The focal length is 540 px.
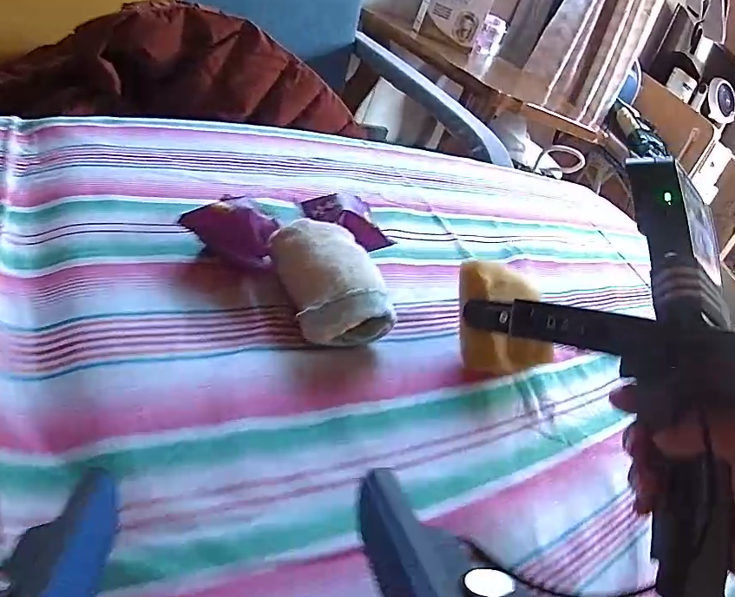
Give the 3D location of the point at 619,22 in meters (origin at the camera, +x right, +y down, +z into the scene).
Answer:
(0.884, -0.895, 1.455)

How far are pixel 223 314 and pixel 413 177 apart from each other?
12.16 inches

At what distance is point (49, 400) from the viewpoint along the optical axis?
194 mm

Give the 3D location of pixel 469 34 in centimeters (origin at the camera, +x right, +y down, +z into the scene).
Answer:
(28.9, -66.0, 122.4)

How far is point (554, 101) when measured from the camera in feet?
5.289

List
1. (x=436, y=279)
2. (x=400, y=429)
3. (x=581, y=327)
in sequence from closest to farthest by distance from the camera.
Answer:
(x=581, y=327) → (x=400, y=429) → (x=436, y=279)

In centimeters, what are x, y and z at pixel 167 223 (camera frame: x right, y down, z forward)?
(-12.2, -4.8, 31.1)

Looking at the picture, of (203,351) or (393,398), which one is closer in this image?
(203,351)

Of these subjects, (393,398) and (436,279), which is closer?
(393,398)

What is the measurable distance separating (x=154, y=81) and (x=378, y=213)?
1.060 feet

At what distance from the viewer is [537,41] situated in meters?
1.584

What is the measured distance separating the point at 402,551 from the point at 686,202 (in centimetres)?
21.8

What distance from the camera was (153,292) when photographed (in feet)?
0.858

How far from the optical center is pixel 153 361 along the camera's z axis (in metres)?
0.229

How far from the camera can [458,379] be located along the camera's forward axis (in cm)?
32.0

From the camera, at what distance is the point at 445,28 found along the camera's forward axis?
1.212m

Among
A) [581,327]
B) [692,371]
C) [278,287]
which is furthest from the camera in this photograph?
[278,287]

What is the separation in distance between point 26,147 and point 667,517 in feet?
1.555

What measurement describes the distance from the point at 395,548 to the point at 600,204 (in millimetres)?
824

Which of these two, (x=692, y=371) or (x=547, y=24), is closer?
(x=692, y=371)

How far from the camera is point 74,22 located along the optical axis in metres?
0.705

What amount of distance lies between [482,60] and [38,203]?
50.78 inches

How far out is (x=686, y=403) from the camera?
0.214 m
